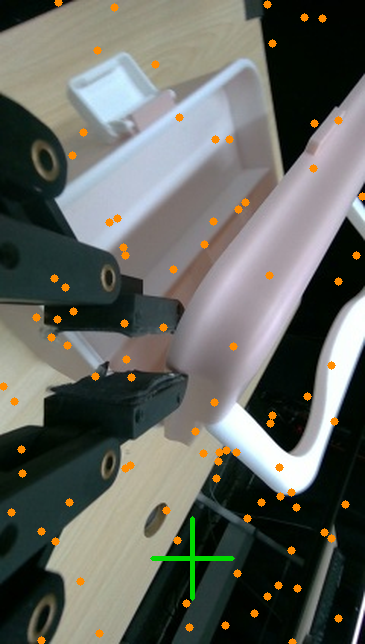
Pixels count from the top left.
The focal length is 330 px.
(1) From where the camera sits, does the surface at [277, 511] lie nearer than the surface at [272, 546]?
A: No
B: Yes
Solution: A
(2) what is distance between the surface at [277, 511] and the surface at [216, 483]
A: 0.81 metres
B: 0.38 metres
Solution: B
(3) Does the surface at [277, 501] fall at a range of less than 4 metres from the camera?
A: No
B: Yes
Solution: B
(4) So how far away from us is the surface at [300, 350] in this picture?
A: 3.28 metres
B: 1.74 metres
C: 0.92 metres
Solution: B
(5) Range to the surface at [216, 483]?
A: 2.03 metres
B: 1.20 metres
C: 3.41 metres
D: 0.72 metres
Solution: A
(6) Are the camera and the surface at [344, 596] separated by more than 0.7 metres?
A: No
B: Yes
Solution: B
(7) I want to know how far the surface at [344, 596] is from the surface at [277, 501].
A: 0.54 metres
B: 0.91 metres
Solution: A
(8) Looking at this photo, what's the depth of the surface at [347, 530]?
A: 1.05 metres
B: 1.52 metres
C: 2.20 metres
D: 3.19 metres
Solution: B
